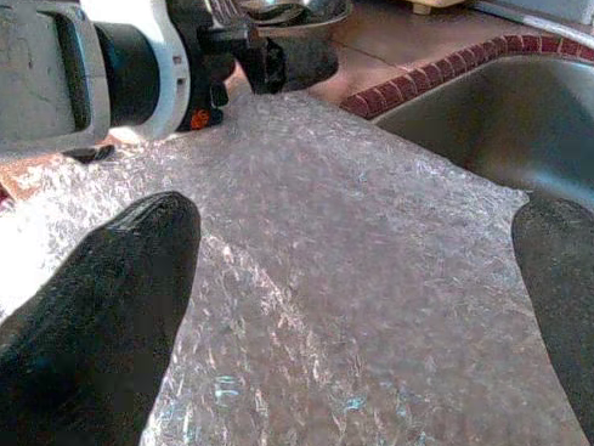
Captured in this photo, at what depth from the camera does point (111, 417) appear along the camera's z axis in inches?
2.67

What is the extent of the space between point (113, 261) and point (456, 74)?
389 mm

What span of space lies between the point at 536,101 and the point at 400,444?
1.406ft

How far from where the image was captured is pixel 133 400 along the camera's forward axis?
0.241ft

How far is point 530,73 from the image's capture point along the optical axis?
449 mm

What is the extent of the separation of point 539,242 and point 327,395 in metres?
0.08

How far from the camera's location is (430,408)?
0.436 feet

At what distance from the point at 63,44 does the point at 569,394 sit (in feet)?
0.62

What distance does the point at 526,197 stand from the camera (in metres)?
0.19

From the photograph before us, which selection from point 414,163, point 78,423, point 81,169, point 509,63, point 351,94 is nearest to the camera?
point 78,423

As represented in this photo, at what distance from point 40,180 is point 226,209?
10.7cm

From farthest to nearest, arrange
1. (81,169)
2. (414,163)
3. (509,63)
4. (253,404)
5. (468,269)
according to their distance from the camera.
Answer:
(509,63)
(81,169)
(414,163)
(468,269)
(253,404)

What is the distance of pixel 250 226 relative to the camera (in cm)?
18.9

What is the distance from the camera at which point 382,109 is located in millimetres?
343

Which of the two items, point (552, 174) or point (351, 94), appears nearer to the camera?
point (351, 94)

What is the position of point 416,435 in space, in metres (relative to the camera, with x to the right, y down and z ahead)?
(0.031, 0.055, 0.129)

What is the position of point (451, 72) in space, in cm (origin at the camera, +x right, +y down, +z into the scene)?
(13.0, -12.7, 39.6)

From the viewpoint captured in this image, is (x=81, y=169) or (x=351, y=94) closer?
(x=81, y=169)

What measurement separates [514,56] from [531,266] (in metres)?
0.42

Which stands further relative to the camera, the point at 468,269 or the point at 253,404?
the point at 468,269

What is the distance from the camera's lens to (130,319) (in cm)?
7.2

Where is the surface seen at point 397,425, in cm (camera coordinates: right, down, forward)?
(2.7, 5.4, 13.1)

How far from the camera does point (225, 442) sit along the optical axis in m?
0.14
